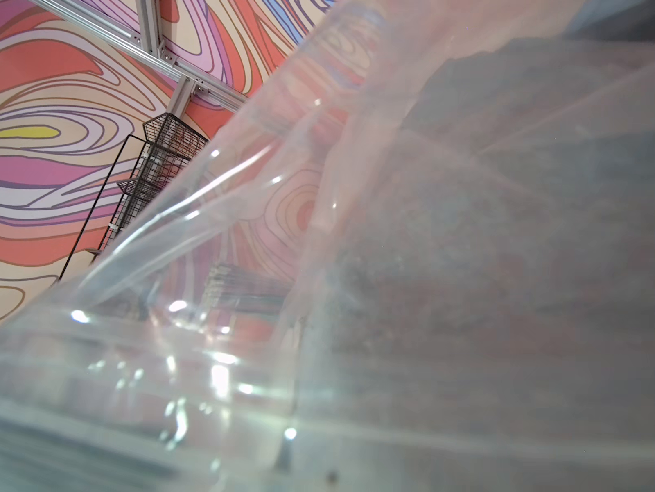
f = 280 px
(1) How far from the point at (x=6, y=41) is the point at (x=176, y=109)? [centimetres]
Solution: 30.7 cm
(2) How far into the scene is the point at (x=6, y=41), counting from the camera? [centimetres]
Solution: 53.3 cm
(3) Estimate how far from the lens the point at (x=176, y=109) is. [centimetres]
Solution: 62.6 cm
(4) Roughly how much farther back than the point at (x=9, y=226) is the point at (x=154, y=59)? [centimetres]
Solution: 13.1 cm
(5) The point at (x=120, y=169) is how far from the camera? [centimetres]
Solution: 57.1 cm
